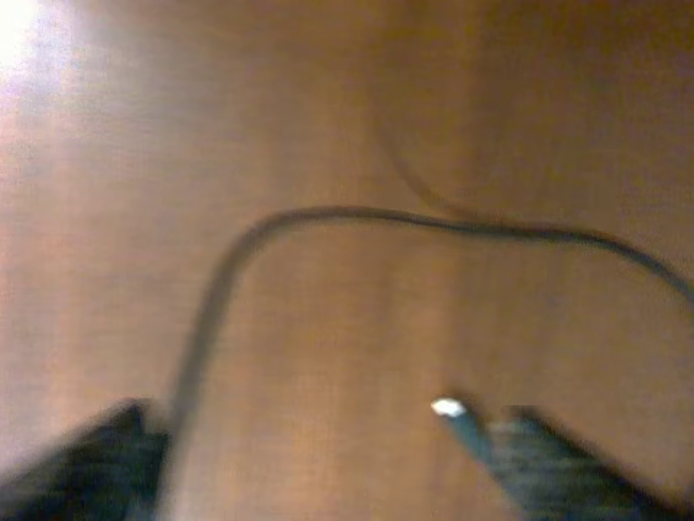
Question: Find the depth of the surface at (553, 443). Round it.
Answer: The camera is 8 cm from the surface at (553, 443).

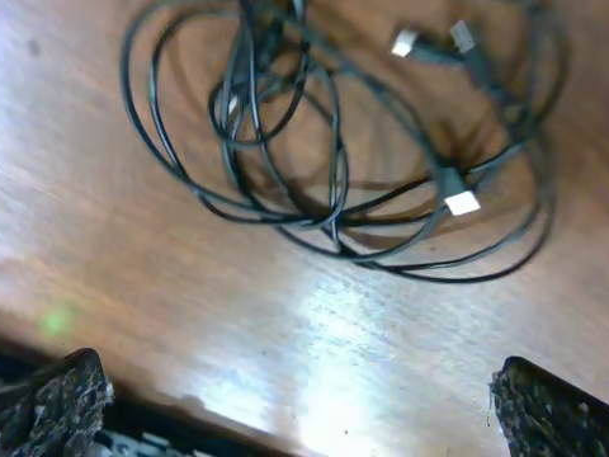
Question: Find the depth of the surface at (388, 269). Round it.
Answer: The camera is 25 cm from the surface at (388, 269).

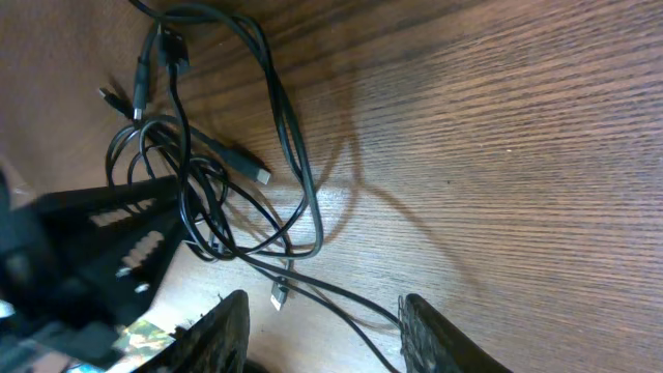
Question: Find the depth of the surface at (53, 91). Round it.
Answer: The camera is 34 cm from the surface at (53, 91).

